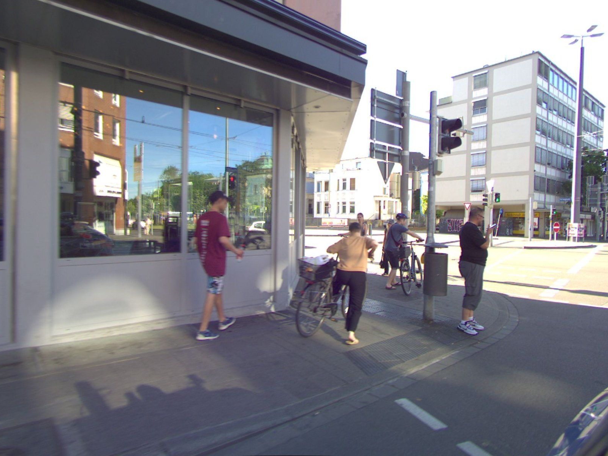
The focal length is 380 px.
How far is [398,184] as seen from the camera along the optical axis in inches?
527

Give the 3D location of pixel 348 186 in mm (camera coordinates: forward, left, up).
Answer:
(61482, -7170, 6468)

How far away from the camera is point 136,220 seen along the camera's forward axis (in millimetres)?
14436

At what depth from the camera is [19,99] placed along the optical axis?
3693mm

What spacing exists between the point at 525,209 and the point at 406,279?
44931 mm

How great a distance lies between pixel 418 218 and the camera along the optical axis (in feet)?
202

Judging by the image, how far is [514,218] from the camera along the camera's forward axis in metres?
46.4

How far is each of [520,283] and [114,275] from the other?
9674mm

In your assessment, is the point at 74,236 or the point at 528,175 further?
the point at 528,175

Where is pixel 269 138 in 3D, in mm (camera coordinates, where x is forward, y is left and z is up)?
(6058, 567, 1391)

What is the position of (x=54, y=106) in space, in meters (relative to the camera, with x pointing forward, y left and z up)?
(3.96, 2.69, 1.26)

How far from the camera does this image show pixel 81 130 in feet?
28.6

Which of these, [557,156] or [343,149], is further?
[557,156]

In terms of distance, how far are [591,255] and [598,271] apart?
621 cm

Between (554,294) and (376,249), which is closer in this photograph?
(376,249)

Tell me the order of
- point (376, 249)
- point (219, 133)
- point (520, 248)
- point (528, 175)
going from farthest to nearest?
point (528, 175) > point (520, 248) > point (219, 133) > point (376, 249)

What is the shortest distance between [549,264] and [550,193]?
37076 mm

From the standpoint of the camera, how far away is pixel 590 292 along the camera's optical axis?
8.66 meters

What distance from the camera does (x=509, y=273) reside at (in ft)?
38.6

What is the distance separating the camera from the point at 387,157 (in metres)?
12.7

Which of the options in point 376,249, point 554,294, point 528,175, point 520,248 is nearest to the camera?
point 376,249

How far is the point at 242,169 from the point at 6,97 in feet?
215

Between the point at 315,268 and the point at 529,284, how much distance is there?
794cm
